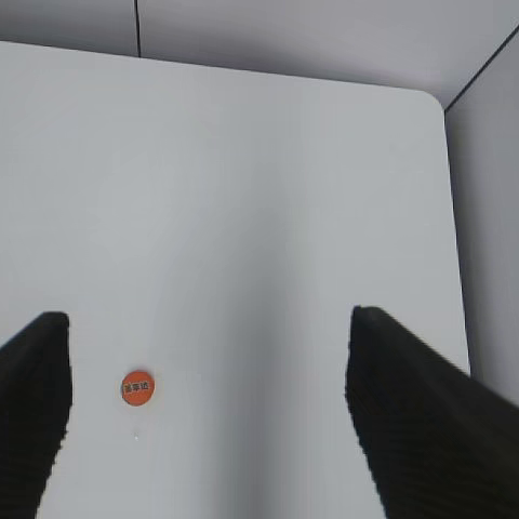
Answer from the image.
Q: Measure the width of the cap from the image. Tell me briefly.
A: roughly 30 mm
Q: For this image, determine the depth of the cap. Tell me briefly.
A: The camera is 486 mm from the cap.
